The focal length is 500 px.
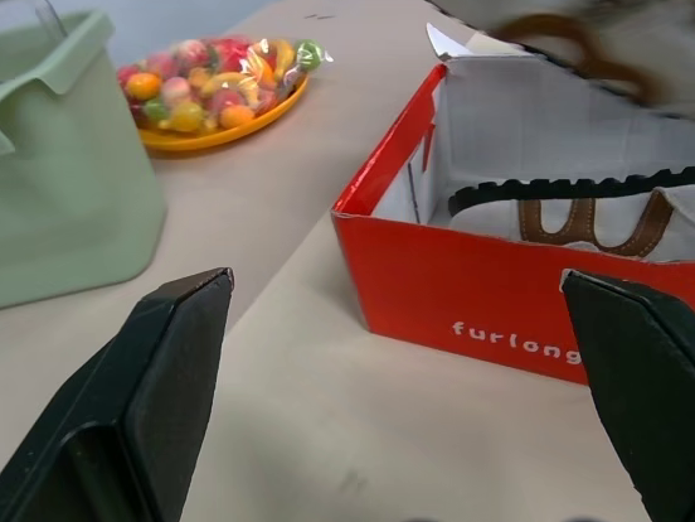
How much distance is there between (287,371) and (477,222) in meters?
0.116

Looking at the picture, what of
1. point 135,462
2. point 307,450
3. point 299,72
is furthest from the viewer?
point 299,72

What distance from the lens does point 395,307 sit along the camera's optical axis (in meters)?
0.220

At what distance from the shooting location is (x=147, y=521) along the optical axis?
0.067 meters

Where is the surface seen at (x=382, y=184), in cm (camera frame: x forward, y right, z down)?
(22.9, 1.6, -3.5)

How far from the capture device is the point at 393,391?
0.225 m

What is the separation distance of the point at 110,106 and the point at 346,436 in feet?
0.836

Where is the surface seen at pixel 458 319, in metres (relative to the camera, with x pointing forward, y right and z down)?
(0.209, 0.047, 0.025)

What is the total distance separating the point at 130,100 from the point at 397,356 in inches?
14.71

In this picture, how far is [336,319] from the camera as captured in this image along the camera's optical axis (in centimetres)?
26.4

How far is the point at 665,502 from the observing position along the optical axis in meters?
0.069

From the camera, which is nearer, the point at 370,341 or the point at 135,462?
the point at 135,462

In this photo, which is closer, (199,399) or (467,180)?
(199,399)

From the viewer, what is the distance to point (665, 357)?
0.069m

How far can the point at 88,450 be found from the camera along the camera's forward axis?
0.058 meters

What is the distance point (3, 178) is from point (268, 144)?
21.6 centimetres

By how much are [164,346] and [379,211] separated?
170mm

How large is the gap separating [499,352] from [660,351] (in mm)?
146

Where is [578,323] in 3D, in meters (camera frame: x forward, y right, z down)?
(0.098, 0.046, 0.012)

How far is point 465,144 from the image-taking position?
29.1cm

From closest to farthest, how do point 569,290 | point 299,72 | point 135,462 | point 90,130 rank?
point 135,462
point 569,290
point 90,130
point 299,72

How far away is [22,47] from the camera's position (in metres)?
0.314

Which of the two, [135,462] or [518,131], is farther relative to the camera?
[518,131]
